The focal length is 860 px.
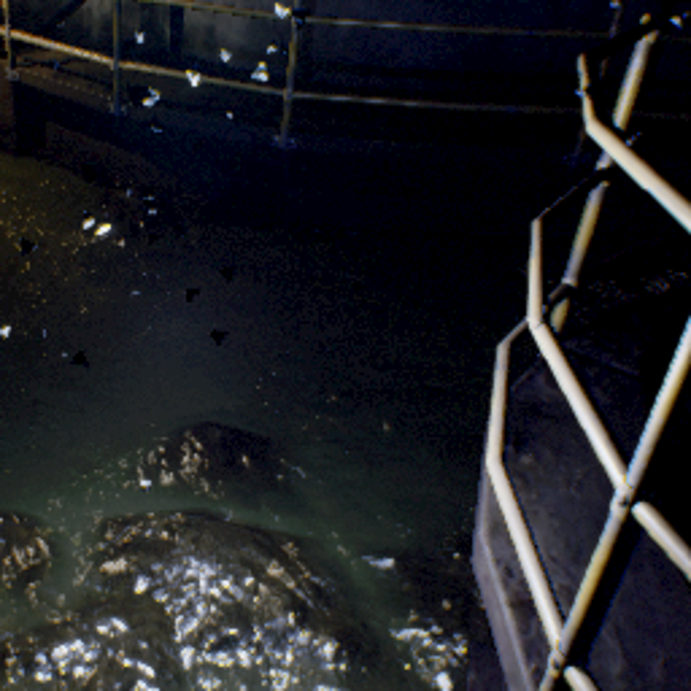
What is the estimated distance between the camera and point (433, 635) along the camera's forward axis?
3.31 m

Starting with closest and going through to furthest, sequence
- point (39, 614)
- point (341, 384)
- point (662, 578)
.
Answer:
point (662, 578), point (39, 614), point (341, 384)

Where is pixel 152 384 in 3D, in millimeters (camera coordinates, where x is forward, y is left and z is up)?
(4796, 1114, -224)

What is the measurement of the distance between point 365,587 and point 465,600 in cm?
42

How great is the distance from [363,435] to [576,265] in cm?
143

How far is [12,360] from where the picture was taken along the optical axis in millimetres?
4788

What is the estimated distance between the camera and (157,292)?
5727 mm

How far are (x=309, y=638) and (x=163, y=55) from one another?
5644mm

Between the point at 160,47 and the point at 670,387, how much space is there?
681cm

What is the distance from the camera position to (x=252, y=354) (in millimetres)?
5223

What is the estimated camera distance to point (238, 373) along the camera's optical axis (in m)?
5.03

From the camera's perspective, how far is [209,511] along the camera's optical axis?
12.1ft

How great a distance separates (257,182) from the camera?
20.5 ft

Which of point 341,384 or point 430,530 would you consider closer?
point 430,530

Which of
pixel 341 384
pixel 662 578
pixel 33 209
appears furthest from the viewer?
pixel 33 209

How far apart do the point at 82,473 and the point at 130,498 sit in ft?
1.26

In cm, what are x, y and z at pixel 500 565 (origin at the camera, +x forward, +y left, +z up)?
(259, -41, -62)

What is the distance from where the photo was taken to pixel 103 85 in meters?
6.35

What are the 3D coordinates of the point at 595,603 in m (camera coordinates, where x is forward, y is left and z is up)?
(1.88, -0.48, -0.52)

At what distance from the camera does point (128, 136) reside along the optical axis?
627 cm

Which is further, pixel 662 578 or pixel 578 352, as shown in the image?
pixel 578 352

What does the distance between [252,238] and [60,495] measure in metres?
2.97

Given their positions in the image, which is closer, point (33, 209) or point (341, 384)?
point (341, 384)
